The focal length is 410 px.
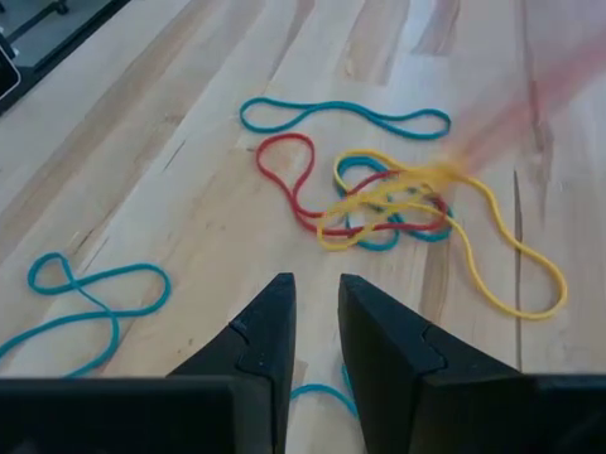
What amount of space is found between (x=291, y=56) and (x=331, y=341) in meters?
0.24

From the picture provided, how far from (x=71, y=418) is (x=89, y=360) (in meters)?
0.18

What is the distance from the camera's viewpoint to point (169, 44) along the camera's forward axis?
35.2cm

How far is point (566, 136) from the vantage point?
0.885 ft

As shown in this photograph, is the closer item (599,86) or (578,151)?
(578,151)

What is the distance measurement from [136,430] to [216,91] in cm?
30.4

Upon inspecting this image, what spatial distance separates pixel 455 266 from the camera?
21.3cm

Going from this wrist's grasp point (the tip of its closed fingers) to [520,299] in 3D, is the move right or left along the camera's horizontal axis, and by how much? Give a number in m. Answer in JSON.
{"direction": "right", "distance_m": 0.099}

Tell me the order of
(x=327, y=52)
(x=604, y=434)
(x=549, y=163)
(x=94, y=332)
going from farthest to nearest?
(x=327, y=52) > (x=549, y=163) > (x=94, y=332) > (x=604, y=434)

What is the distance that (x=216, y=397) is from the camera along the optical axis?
0.111ft

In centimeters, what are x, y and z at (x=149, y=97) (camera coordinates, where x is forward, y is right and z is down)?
(30.7, -11.6, -9.8)

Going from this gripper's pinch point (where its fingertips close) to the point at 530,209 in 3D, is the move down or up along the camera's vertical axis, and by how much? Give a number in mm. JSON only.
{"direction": "up", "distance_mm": 28}

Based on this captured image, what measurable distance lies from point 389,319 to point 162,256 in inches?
6.62

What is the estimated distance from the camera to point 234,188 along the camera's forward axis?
0.815 feet

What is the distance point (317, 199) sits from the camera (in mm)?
241

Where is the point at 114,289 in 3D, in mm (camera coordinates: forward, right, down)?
(208, -97, 32)

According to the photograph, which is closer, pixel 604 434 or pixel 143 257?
pixel 604 434

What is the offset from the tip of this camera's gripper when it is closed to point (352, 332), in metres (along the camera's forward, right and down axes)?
(-0.018, 0.005, 0.005)

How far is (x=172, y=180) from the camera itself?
9.97 inches

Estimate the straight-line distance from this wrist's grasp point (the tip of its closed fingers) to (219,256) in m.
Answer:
0.12

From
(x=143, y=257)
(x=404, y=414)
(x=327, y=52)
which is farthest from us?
(x=327, y=52)

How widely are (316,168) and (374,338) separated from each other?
188mm

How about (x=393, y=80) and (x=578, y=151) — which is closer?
(x=578, y=151)

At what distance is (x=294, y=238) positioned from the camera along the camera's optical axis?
22.5cm

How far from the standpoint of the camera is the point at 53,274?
21.3cm

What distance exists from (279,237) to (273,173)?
0.05m

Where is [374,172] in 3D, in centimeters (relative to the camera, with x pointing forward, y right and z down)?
(25.3, 4.3, -3.3)
